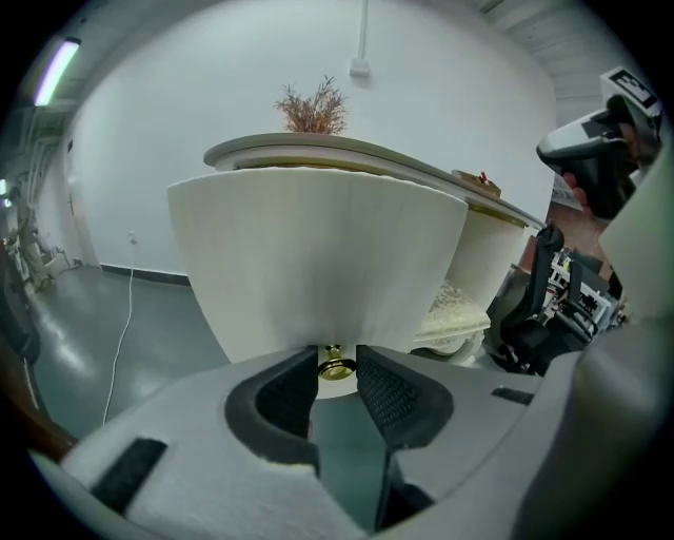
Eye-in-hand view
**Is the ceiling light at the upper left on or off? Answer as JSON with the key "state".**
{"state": "on"}

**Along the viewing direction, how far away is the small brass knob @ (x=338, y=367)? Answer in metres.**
0.094 meters

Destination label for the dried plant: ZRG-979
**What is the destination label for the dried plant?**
The destination label for the dried plant is ZRG-979.

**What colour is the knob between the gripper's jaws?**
Brass or gold

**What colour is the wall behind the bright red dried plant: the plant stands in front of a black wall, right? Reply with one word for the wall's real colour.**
White

